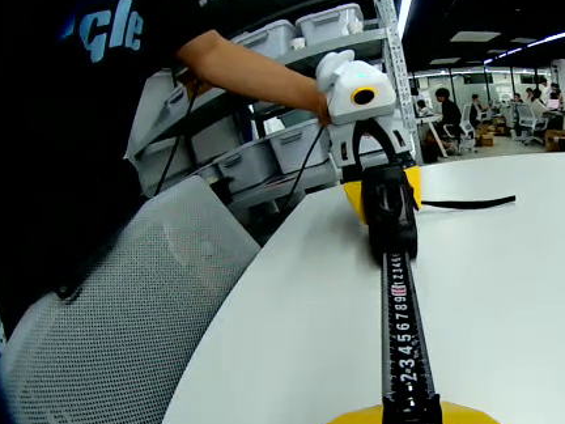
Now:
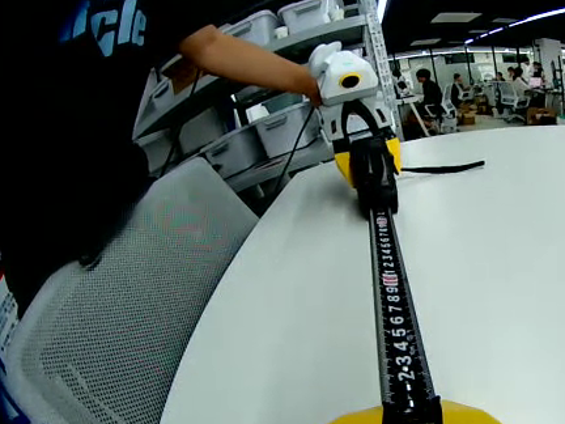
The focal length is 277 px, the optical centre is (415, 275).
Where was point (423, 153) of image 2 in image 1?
[443, 182]
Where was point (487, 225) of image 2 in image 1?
[521, 281]
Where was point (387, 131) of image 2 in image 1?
[406, 157]
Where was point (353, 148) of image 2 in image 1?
[366, 177]
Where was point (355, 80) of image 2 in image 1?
[369, 95]
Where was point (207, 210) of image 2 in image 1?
[204, 234]
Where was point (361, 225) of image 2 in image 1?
[372, 264]
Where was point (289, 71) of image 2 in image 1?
[295, 84]
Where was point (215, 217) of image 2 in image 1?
[212, 243]
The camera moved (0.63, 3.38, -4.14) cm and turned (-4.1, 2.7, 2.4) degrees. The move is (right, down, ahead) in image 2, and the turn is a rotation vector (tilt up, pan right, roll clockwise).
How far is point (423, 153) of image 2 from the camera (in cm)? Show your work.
Match in image 1: (443, 182)
Lens distortion: too large to triangulate
Depth ≈ 50.5 cm
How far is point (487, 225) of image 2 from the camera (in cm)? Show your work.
Match in image 1: (521, 281)
Lens distortion: too large to triangulate
Depth ≈ 25.2 cm
